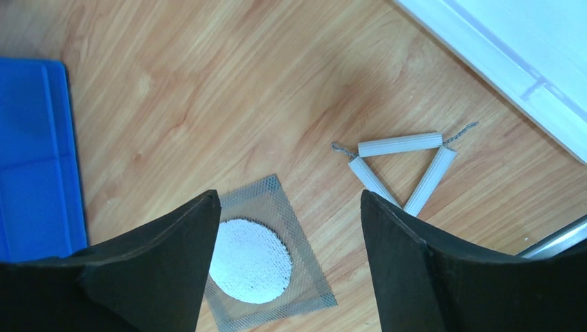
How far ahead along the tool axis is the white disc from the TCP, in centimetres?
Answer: That'd be 2.2cm.
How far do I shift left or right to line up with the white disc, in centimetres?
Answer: Probably 2.9cm left.
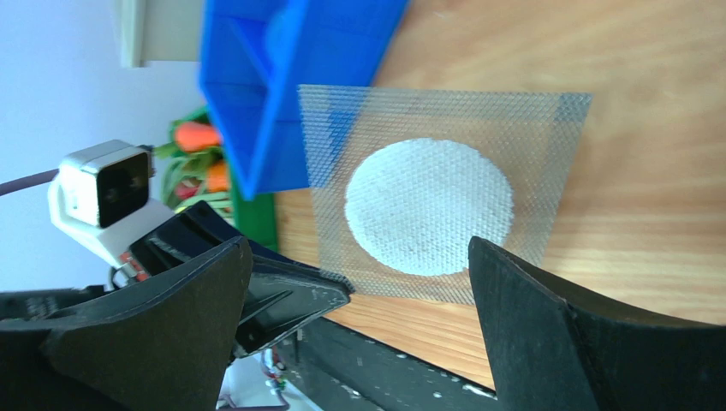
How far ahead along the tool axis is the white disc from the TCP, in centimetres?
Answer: That'd be 3.4cm.
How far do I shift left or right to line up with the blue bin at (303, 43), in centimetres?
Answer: Probably 3.2cm left.
